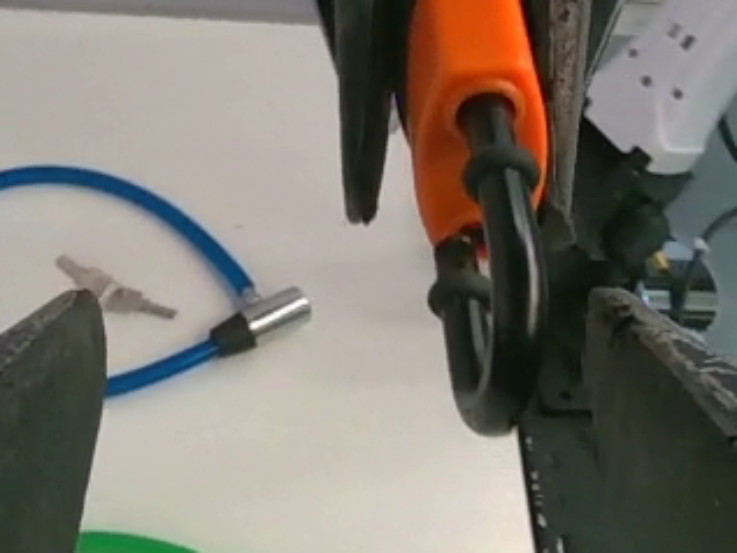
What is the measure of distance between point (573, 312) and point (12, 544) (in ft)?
1.769

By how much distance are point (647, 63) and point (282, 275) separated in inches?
10.52

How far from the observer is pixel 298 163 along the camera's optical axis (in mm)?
712

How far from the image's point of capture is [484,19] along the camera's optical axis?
5.73 inches

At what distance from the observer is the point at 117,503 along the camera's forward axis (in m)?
0.555

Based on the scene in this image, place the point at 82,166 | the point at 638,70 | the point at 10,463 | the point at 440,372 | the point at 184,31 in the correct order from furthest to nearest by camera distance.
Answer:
the point at 184,31 → the point at 82,166 → the point at 440,372 → the point at 638,70 → the point at 10,463

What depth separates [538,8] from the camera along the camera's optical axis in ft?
0.522

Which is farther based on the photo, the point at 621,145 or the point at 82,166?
the point at 82,166

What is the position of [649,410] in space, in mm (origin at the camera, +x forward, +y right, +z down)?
(117, 32, 15)

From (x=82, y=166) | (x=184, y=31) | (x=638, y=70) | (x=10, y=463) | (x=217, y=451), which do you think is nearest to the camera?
(x=10, y=463)

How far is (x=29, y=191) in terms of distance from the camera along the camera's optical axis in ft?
2.199

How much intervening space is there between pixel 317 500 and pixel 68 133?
0.321m

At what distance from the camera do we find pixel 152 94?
28.90 inches

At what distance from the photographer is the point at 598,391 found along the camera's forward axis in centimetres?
14.0

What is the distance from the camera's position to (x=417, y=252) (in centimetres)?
67.8

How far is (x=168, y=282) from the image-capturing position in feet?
2.105

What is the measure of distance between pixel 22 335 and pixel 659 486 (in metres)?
0.077

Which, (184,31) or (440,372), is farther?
(184,31)

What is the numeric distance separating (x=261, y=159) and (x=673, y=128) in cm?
30.2

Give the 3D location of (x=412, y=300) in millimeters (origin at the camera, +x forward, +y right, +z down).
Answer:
(654, 28, 15)

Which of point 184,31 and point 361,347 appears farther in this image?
point 184,31

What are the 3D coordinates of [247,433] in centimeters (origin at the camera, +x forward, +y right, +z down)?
(58.8, -7.0, 9.0)

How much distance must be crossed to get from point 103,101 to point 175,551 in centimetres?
34.7
